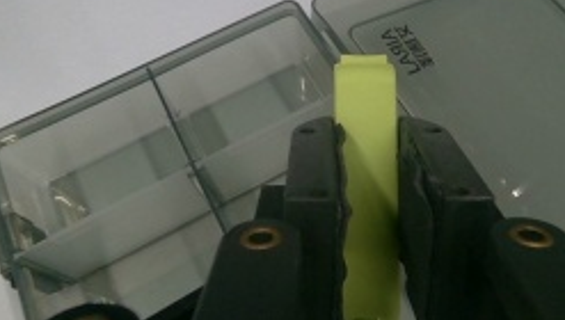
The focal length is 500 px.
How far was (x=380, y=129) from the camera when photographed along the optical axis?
0.283 feet

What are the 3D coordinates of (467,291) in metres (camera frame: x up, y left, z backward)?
(-0.020, -0.028, -0.073)

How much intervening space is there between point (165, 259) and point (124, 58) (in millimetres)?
104

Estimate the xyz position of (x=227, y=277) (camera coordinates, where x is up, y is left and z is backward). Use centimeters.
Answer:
(-1.4, 0.6, -6.2)

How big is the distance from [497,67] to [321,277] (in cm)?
18.1

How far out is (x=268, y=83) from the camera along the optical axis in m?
0.231

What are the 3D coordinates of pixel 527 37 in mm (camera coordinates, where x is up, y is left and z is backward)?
(58, -115, -223)

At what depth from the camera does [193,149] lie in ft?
0.721

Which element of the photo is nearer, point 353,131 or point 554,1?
point 353,131

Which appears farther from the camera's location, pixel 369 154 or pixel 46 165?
pixel 46 165

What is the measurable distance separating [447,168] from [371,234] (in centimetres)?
1.9

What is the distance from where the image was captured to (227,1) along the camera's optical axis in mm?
256

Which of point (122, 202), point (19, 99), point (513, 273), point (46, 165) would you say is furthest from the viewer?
point (19, 99)

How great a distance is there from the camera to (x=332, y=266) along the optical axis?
7.2cm

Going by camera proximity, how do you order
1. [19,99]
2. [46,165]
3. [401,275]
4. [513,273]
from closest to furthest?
1. [513,273]
2. [401,275]
3. [46,165]
4. [19,99]

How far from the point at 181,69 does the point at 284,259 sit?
5.85 inches

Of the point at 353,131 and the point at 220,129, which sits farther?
the point at 220,129

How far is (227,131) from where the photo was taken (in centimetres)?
22.4

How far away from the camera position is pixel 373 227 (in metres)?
0.087

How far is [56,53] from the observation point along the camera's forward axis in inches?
9.94

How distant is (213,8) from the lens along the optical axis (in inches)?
10.03

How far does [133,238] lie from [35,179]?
0.051m

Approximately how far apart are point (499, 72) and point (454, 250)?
17.1 centimetres
